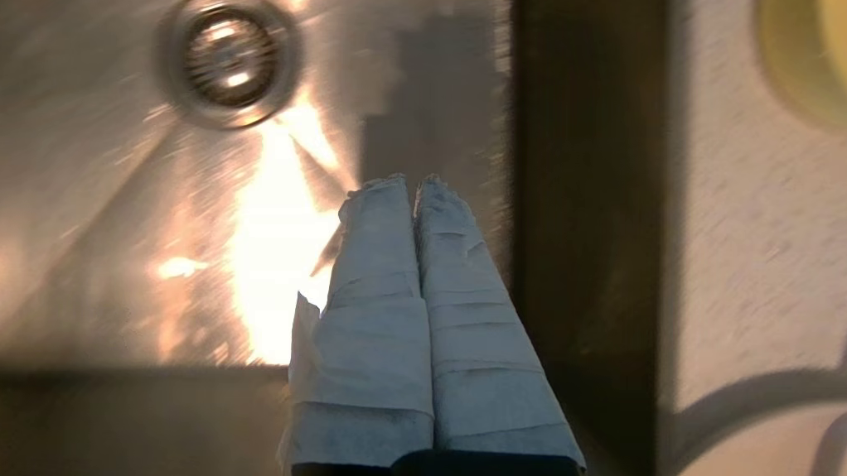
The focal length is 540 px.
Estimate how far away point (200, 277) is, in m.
0.464
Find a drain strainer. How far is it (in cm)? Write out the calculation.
Location: (231, 45)
Opposite edges: (168, 53), (297, 60)
Apparent span = sqrt((297 - 168)**2 + (60 - 53)**2) = 129 px
True span ~ 11.1 cm
Distance from the camera = focal length * true span / apparent span = 540 * 11.1 / 129 = 46.5 cm
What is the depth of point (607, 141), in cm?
30.6
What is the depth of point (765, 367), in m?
0.243
